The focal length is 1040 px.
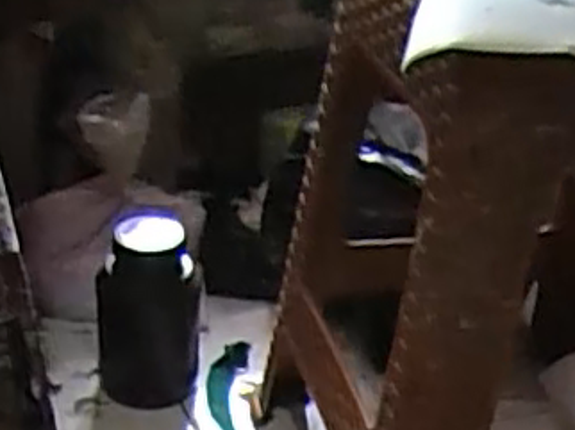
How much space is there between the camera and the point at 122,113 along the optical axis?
47.12 inches

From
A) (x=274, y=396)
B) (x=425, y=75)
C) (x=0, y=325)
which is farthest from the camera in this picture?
(x=274, y=396)

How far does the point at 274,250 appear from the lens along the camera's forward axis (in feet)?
3.88

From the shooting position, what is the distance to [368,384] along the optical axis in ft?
3.55

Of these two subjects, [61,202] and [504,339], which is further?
[61,202]

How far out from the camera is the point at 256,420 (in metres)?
1.01

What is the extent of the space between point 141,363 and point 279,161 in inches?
15.40

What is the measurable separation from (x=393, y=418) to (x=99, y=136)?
0.64 m

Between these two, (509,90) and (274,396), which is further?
(274,396)

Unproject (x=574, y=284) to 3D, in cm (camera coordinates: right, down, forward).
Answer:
(30.5, 7.4, 109.7)

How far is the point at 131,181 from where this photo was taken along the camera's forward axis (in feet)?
3.93

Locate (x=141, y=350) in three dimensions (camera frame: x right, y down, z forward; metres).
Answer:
(-0.146, 0.137, 1.051)

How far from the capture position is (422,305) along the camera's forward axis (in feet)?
2.17

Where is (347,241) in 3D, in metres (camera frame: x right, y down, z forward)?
(0.057, 0.025, 0.986)

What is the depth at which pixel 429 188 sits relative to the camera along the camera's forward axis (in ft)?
2.06

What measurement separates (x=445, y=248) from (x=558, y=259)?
0.46 meters

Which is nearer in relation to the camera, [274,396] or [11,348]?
[11,348]

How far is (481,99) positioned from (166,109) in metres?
0.78

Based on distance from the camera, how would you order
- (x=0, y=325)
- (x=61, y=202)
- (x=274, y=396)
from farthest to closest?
(x=61, y=202), (x=274, y=396), (x=0, y=325)

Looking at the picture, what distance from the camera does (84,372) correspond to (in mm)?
1070

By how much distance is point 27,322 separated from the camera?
30.62 inches

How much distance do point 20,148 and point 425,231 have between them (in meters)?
0.80

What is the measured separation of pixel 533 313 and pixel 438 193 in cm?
52.9
